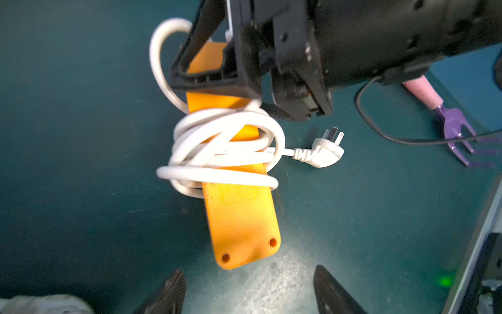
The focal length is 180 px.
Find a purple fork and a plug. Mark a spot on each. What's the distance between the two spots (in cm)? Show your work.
Purple fork: at (452, 118), depth ≈ 27.3 cm
Plug: at (326, 152), depth ≈ 19.6 cm
Offset in the image plane ≈ 23.7 cm
Depth offset = 27.3 - 19.6 = 7.7 cm
Distance = sqrt(offset in the image plane^2 + depth offset^2) = sqrt(23.7^2 + 7.7^2) = 24.9 cm
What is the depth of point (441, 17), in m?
0.065
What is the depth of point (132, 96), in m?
0.184
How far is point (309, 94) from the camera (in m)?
0.099
